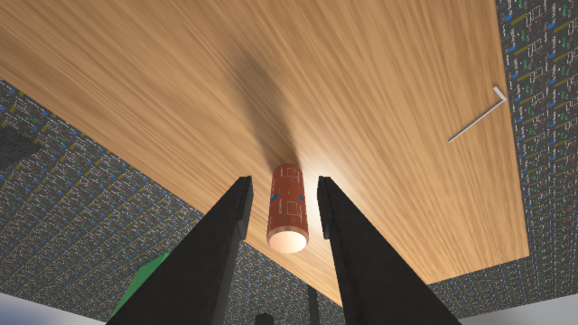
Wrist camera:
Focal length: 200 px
Question: Which lies at the greater depth: the surface at 85,236 or the can at 287,210?
A) the surface at 85,236
B) the can at 287,210
Answer: A

Question: Tell me the distance between the hex key at 483,115 and the can at 287,210.
A) 679 mm
B) 1476 mm
C) 144 mm
D) 313 mm
Answer: D

Question: Would you say the surface at 482,145 is behind the surface at 37,47, depth-wise, from the camera's view?
A) Yes
B) No
Answer: A

Question: distance the surface at 290,172 and the surface at 478,208
A) 190 mm
B) 399 mm
Answer: B

Question: Please identify which of the surface at 478,208 and the hex key at 483,115 is nearest the camera.
A) the hex key at 483,115
B) the surface at 478,208
Answer: A

